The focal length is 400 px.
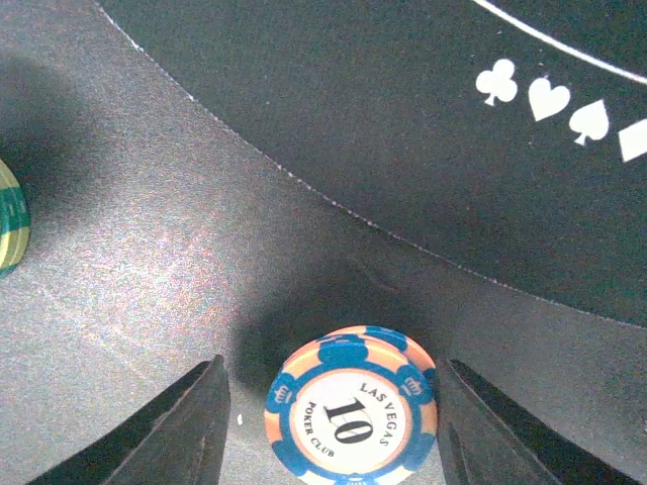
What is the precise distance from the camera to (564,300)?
93 mm

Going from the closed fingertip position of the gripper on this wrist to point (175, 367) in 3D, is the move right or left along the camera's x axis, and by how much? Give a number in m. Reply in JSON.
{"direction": "left", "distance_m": 0.041}

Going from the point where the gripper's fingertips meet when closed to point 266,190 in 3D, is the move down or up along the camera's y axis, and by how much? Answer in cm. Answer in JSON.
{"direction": "up", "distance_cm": 4.6}

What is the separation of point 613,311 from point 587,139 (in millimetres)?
41

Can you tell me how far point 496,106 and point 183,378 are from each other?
87 millimetres

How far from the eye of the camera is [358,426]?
86mm

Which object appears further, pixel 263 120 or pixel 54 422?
pixel 54 422

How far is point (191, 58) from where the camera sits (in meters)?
0.086

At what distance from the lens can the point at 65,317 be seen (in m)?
0.105

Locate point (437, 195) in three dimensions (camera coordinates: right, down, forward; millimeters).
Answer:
(27, -11, 89)

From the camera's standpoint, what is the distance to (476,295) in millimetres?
96

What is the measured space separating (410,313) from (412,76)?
2.17 inches

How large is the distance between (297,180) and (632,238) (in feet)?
0.253

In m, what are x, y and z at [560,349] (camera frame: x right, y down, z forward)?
(0.060, 0.026, 0.098)

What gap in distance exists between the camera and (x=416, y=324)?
9.9 cm

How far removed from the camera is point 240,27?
0.084 metres

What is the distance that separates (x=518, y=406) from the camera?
2.64 inches

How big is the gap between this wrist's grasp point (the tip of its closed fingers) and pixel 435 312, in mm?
31

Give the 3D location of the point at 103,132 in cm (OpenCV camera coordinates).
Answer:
(-5.1, -2.6, 9.3)

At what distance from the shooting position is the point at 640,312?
0.092 meters

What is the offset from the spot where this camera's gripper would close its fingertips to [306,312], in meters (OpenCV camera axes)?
(-0.006, -0.016, 0.004)

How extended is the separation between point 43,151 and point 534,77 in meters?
0.114

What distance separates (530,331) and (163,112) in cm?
10.3

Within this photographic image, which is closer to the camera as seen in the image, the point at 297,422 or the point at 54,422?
the point at 297,422
